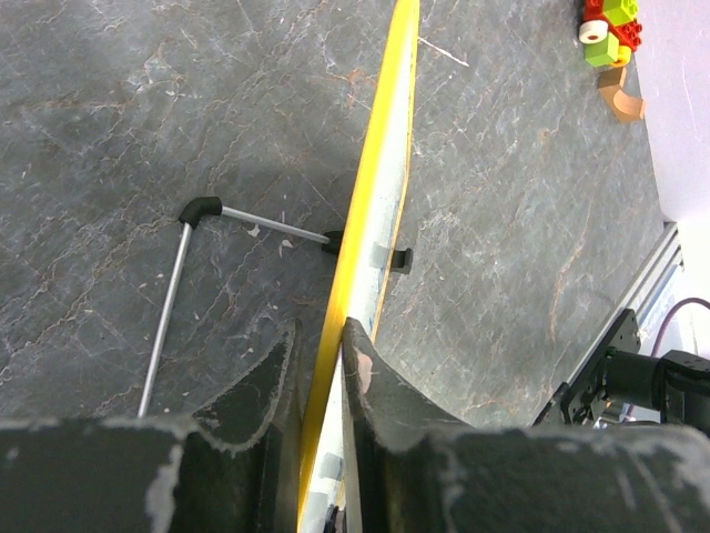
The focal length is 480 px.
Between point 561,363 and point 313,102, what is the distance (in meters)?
0.42

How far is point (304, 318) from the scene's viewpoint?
1.073 feet

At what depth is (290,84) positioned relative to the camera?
1.016 ft

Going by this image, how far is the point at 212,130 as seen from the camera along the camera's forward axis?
0.910 feet

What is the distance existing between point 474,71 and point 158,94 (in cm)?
28.8

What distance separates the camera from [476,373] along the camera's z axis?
0.46 metres

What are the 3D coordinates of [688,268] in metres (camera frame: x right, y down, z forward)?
(0.541, 0.003, 0.805)

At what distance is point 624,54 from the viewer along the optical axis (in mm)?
571

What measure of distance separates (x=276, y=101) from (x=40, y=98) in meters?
0.13

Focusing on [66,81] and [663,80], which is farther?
[663,80]

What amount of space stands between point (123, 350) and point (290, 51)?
0.21 m

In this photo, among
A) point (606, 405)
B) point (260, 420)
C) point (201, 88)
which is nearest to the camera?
point (260, 420)

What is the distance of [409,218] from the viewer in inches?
15.30

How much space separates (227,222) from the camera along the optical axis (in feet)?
0.94

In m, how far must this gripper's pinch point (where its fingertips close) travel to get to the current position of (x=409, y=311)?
0.25

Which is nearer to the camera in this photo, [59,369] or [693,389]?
[59,369]

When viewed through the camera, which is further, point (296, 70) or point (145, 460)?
point (296, 70)

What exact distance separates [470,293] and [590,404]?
0.27 m

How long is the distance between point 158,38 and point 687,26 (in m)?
0.66

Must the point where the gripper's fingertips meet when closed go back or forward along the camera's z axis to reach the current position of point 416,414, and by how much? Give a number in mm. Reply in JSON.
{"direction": "back", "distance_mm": 71}

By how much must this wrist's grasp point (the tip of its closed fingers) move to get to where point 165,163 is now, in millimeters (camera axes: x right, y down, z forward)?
(-95, -76, 112)

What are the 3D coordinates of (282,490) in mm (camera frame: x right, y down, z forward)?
(-12, 35, 75)

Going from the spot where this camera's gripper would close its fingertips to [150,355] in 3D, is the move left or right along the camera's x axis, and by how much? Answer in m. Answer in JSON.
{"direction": "left", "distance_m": 0.104}

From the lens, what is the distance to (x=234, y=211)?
289 mm

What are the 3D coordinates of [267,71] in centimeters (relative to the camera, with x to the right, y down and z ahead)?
(-5.5, -12.2, 29.9)

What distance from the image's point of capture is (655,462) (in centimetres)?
3.3

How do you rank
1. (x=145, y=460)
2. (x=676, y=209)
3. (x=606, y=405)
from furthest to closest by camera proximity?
(x=676, y=209)
(x=606, y=405)
(x=145, y=460)
